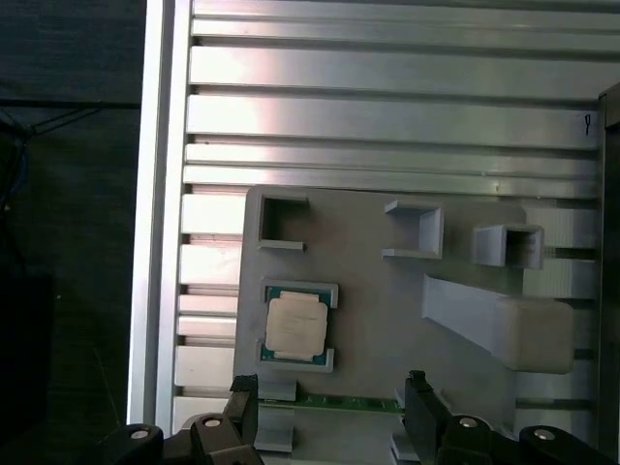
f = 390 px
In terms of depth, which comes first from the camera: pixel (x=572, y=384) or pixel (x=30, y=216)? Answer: pixel (x=572, y=384)
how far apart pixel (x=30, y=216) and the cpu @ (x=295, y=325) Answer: around 1229 millimeters
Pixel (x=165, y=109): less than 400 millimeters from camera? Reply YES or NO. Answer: YES
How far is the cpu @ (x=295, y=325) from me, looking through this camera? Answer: around 279 millimeters
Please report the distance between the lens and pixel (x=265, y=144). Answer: around 307 millimeters
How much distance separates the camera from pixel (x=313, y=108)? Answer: around 307 millimeters
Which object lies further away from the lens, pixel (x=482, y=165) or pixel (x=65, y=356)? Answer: pixel (x=65, y=356)
